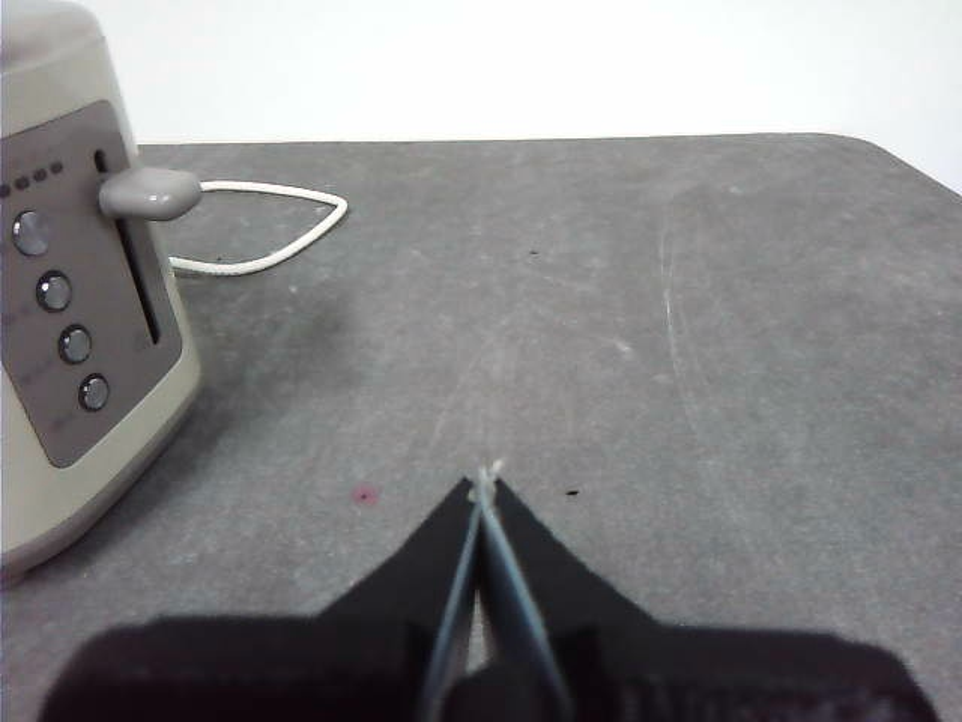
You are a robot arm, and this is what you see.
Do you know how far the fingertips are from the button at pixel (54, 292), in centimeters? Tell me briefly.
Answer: 18 centimeters in a straight line.
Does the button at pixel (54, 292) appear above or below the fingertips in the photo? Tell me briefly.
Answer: The button at pixel (54, 292) appears above the fingertips in the photo.
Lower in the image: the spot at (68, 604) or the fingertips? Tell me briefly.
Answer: In the image, the spot at (68, 604) appears lower than the fingertips.
